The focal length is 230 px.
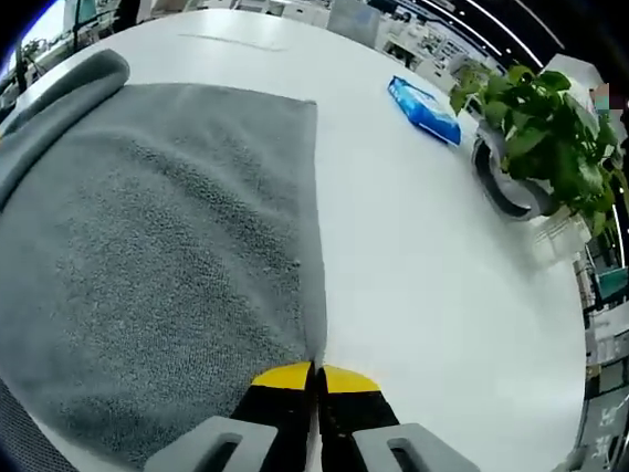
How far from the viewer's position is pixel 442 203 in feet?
0.77

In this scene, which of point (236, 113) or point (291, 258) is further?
point (236, 113)

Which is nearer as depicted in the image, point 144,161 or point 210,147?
point 144,161

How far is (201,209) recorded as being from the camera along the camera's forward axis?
0.424ft

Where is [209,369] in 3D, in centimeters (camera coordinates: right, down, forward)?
(-4.9, 6.1, 8.7)

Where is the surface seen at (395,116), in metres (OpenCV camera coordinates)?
(0.126, -0.190, 0.318)

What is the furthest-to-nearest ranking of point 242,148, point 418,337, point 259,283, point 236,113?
1. point 236,113
2. point 242,148
3. point 418,337
4. point 259,283

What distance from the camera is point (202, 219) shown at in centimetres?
12.6

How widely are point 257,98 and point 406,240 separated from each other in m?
0.21

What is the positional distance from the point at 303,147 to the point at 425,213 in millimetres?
132

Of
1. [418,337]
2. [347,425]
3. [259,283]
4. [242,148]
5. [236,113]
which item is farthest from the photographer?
[236,113]

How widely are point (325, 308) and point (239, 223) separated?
7.1 centimetres

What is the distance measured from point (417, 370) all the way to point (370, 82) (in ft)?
1.55

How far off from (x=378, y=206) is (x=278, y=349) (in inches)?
5.48

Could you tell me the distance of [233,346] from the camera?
0.10 meters

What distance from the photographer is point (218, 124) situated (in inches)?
6.91

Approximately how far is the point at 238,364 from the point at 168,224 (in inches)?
3.39

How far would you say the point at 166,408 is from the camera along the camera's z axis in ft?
0.22

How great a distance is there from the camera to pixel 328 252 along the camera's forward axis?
0.498 ft

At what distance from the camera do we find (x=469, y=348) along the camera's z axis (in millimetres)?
153

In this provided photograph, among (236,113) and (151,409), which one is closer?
(151,409)

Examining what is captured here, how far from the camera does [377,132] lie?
0.26m

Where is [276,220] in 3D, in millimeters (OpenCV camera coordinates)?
(-24, -10, 145)
